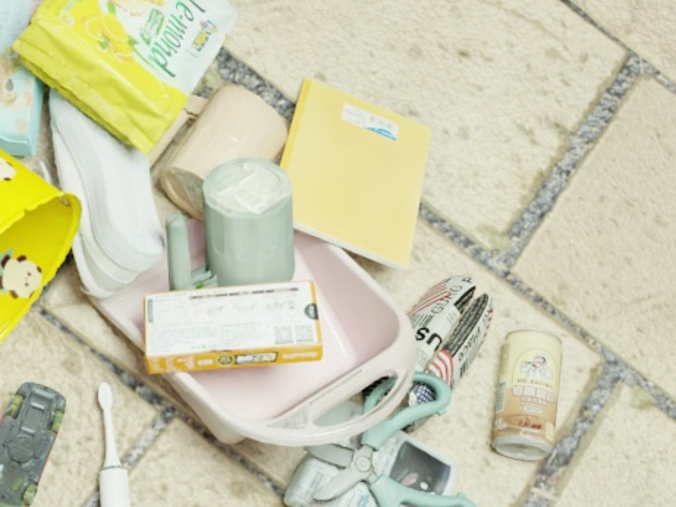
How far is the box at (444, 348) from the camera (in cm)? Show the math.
Opposite edges: (470, 278), (408, 401)
Actual span ≈ 13.2 cm
Span in pixels = √((470 − 408)² + (401 − 278)²) = 138 px
Focal length ≈ 1350 px
Distance from the camera = focal length × actual span / span in pixels = 1350 × 13.2 / 138 = 129.1 cm
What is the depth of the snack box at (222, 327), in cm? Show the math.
Opposite edges: (144, 334), (320, 319)
Actual span ≈ 15.4 cm
Span in pixels = √((320 − 144)² + (334 − 319)²) = 177 px
Distance from the camera = focal length × actual span / span in pixels = 1350 × 15.4 / 177 = 117.5 cm
